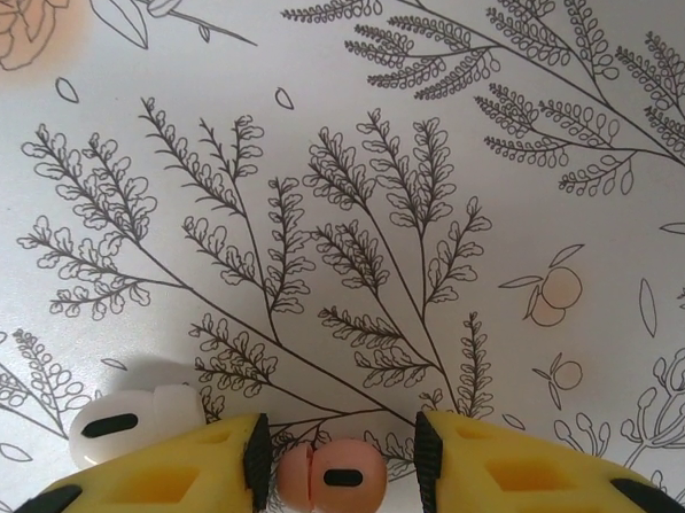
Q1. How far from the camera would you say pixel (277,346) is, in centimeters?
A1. Maybe 9.0 cm.

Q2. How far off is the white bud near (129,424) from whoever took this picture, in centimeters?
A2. Roughly 7.7 cm.

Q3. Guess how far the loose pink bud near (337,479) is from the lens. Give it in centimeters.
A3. Looks like 8.6 cm.

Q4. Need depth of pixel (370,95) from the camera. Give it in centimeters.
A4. 8.4 cm.

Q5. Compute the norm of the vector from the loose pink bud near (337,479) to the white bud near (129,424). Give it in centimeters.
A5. I'd say 4.0 cm.

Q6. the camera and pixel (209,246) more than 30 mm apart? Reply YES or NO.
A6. YES

